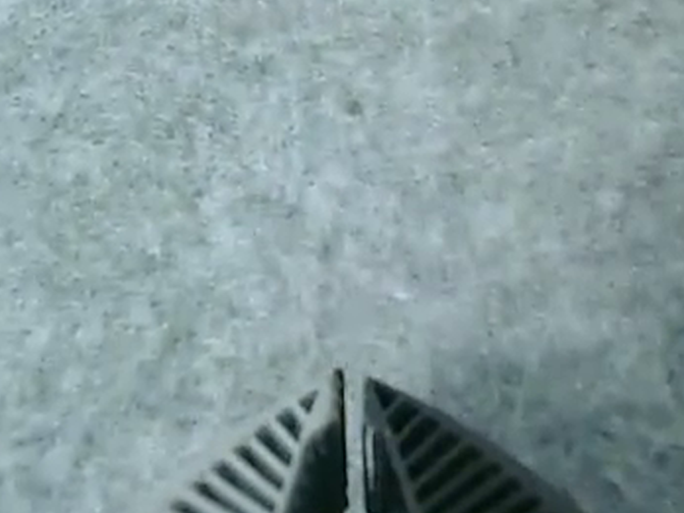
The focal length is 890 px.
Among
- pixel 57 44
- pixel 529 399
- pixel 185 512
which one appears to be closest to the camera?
pixel 185 512

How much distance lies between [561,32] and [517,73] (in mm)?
13

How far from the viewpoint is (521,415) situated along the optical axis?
0.151 meters

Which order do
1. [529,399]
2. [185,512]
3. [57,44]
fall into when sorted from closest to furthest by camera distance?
[185,512] < [529,399] < [57,44]

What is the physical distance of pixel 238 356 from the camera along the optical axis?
0.538 feet

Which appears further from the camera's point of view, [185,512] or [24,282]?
[24,282]

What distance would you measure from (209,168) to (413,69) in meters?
0.046

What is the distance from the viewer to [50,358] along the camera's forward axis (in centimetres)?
17.2

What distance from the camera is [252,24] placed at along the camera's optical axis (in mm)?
196

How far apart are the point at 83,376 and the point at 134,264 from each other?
0.023 m

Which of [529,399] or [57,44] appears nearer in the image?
[529,399]

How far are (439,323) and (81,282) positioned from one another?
6.9cm

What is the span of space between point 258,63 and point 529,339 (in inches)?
3.29

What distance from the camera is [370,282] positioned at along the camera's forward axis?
0.538 ft

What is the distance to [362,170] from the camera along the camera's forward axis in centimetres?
17.6

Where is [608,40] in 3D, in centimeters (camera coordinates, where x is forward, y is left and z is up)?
(17.8, -5.5, 4.5)

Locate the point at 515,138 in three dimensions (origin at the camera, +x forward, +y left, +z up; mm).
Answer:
(173, -34, 23)

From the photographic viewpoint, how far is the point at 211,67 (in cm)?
19.3

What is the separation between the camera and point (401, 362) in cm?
15.7

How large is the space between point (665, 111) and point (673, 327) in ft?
0.147

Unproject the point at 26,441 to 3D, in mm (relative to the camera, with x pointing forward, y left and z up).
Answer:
(167, 56, -33)

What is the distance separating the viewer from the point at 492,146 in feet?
0.570

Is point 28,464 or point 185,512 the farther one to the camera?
point 28,464
